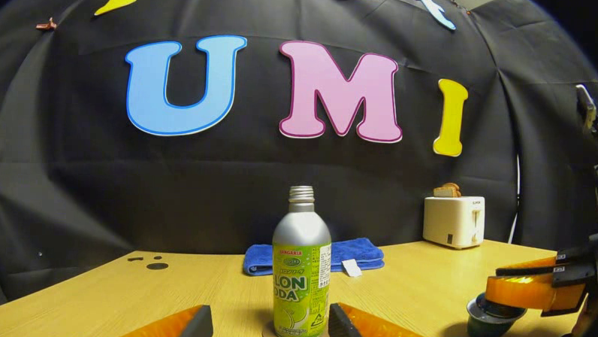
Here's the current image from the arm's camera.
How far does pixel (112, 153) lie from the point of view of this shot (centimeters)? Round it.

49 cm

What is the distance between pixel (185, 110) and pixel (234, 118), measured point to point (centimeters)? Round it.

12 cm

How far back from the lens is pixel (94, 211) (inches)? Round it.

18 in

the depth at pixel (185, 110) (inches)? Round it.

20 in

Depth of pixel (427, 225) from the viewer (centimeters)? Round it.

67 cm

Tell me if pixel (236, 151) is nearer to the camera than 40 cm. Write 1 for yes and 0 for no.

0

